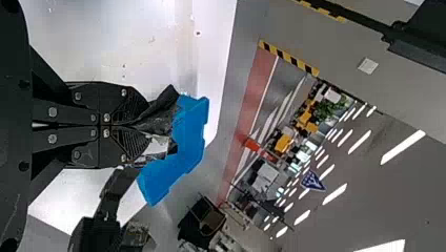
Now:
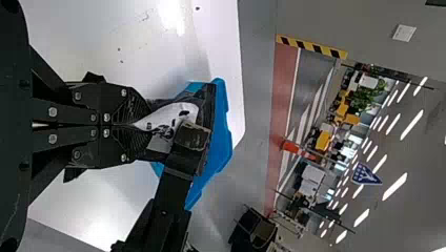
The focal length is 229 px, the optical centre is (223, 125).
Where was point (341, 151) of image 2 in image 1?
[296, 155]
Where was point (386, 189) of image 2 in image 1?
[327, 195]
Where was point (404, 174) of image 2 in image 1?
[344, 184]
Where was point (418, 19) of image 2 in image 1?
[381, 57]
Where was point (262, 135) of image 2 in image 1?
[228, 131]
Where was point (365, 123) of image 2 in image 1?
[322, 132]
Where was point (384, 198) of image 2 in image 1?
[324, 203]
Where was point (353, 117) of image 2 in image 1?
[313, 125]
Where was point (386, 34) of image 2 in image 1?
[353, 64]
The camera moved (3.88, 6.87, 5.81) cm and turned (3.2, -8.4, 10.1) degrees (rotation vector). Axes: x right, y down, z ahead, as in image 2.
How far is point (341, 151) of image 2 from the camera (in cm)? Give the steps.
Same point in image 1: (296, 155)
Lens distortion: small
With the camera's turn undone = (296, 155) rotated by (-3.2, 8.4, -10.1) degrees = (341, 153)
Shift in y = 153 − 151 = 2 px, too small to triangulate
Depth ≈ 794.8 cm
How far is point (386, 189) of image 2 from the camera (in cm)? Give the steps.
Same point in image 1: (327, 195)
Lens distortion: small
With the camera's turn undone = (327, 195) rotated by (-3.2, 8.4, -10.1) degrees = (386, 191)
Shift in y = 191 − 189 = 2 px, too small to triangulate
Depth ≈ 508.6 cm
